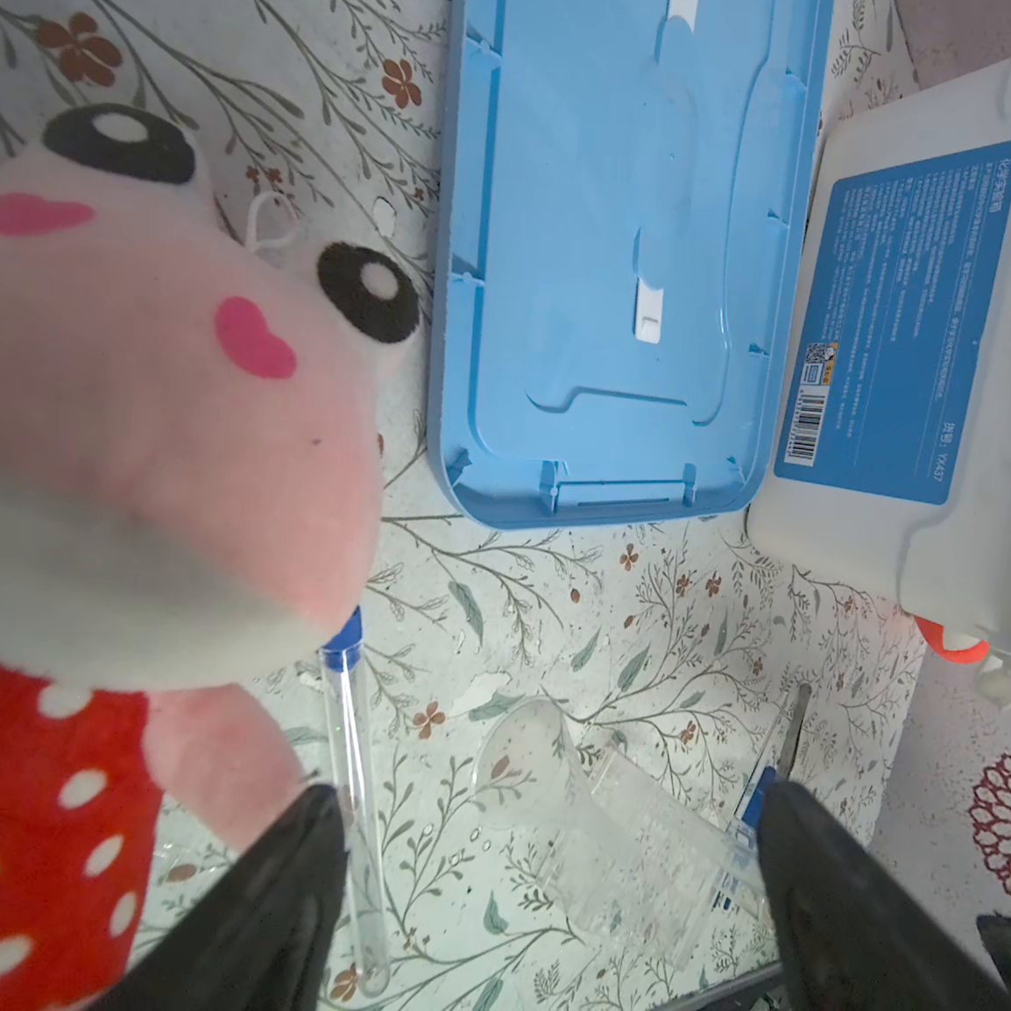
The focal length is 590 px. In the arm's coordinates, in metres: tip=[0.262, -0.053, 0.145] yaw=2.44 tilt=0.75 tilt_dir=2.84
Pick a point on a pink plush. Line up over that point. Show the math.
Pink plush: pixel (75, 406)
Spot straight below the gripper: (279, 575)
Offset right in the image ≈ -0.050 m
Offset up in the image ≈ 0.060 m
Image right, in the arm's axes = (cos(yaw), sin(yaw)) = (cos(2.44), sin(2.44)) = (-0.764, 0.645)
Image up, in the arm's axes = (-sin(yaw), cos(yaw)) = (-0.645, -0.764)
Move = offset right × image right + offset up × image up = -0.050 × (-0.764, 0.645) + 0.060 × (-0.645, -0.764) = (0.000, -0.078) m
Target = tip + move = (0.262, -0.053) + (0.000, -0.078) = (0.262, -0.131) m
Distance to move = √(0.000² + (-0.078)²) = 0.078 m
Already lined up (within 0.02 m)? 0.078 ≥ 0.02, so no
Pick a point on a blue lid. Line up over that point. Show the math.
Blue lid: pixel (636, 78)
Spot straight below the gripper: (279, 575)
Offset right in the image ≈ 0.167 m
Offset up in the image ≈ 0.184 m
Image right, in the arm's axes = (cos(yaw), sin(yaw)) = (cos(2.44), sin(2.44)) = (-0.764, 0.645)
Image up, in the arm's axes = (-sin(yaw), cos(yaw)) = (-0.645, -0.764)
Move = offset right × image right + offset up × image up = 0.167 × (-0.764, 0.645) + 0.184 × (-0.645, -0.764) = (-0.246, -0.033) m
Target = tip + move = (0.262, -0.053) + (-0.246, -0.033) = (0.016, -0.086) m
Distance to move = √((-0.246)² + (-0.033)²) = 0.248 m
Already lined up (within 0.02 m)? 0.248 ≥ 0.02, so no
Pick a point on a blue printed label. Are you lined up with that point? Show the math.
Blue printed label: pixel (916, 220)
Spot straight below the gripper: (279, 575)
Offset right in the image ≈ 0.335 m
Offset up in the image ≈ 0.140 m
Image right, in the arm's axes = (cos(yaw), sin(yaw)) = (cos(2.44), sin(2.44)) = (-0.764, 0.645)
Image up, in the arm's axes = (-sin(yaw), cos(yaw)) = (-0.645, -0.764)
Move = offset right × image right + offset up × image up = 0.335 × (-0.764, 0.645) + 0.140 × (-0.645, -0.764) = (-0.346, 0.109) m
Target = tip + move = (0.262, -0.053) + (-0.346, 0.109) = (-0.084, 0.056) m
Distance to move = √((-0.346)² + 0.109²) = 0.363 m
Lined up (within 0.02 m)? 0.363 ≥ 0.02, so no
